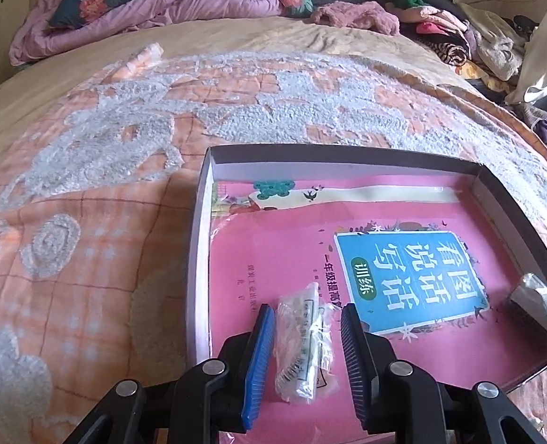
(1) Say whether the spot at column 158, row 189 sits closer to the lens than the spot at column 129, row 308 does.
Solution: no
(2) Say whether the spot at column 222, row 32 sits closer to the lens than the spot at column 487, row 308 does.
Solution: no
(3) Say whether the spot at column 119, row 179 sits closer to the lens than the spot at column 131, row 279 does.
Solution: no
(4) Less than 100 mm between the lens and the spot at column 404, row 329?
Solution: no
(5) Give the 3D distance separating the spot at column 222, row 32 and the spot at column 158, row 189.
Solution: The distance is about 831 mm.
